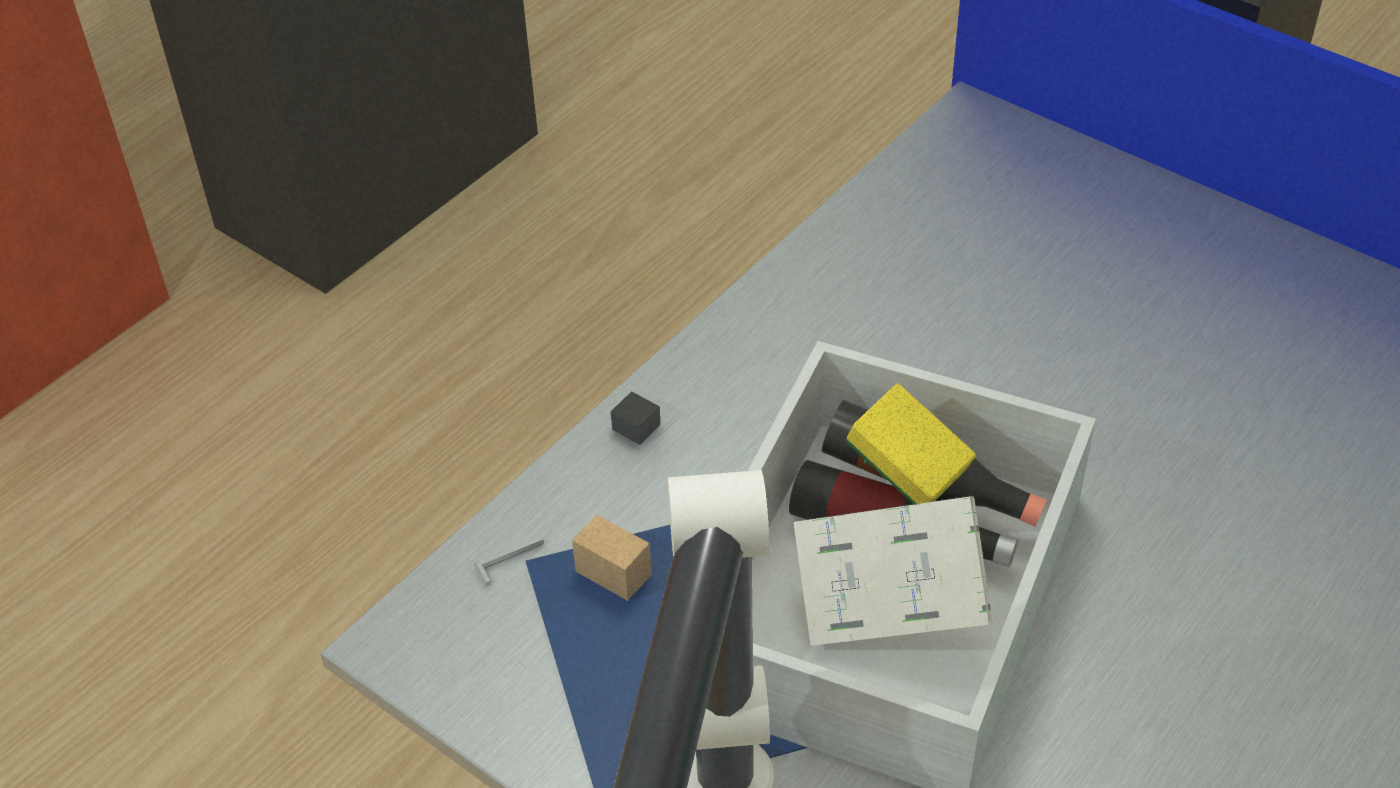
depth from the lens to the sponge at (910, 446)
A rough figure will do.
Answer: about 1.8 m
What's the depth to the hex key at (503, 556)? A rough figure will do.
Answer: about 1.9 m
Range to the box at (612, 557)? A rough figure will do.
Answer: about 1.8 m
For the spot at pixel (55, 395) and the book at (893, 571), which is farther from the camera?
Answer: the spot at pixel (55, 395)
